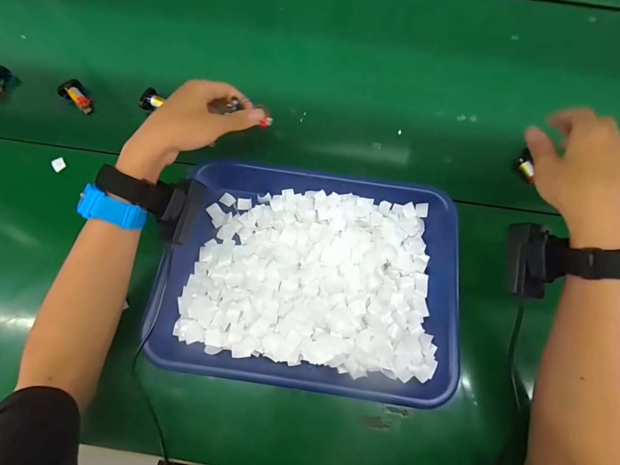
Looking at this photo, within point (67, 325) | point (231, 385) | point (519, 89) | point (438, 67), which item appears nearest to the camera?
point (67, 325)

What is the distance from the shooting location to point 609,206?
0.839ft

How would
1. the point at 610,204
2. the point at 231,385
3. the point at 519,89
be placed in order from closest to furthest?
the point at 610,204
the point at 231,385
the point at 519,89

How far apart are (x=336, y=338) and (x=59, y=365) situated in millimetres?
264

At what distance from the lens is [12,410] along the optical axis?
0.251 m

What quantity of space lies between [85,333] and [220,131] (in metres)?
0.238

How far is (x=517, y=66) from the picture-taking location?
0.498 meters

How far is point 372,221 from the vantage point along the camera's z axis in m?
0.402

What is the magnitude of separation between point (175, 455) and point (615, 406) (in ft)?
1.331

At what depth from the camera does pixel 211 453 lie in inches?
13.17

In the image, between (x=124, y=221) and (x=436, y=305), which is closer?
(x=124, y=221)

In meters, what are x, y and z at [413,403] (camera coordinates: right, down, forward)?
(0.106, 0.175, 0.322)

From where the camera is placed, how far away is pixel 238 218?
407mm

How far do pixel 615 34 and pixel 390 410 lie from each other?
687 millimetres

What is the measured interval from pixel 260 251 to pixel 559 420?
331mm

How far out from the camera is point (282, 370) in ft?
1.104

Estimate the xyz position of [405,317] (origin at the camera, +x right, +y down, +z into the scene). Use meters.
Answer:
(0.112, 0.100, 0.369)

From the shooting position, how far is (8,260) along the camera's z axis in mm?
418

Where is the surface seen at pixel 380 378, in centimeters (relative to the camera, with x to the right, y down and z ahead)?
(7.6, 15.7, 34.1)

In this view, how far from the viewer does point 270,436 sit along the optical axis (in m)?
0.348

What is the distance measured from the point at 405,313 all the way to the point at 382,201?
14.2cm

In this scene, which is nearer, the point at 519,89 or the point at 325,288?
the point at 325,288

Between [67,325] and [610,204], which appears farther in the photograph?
[67,325]
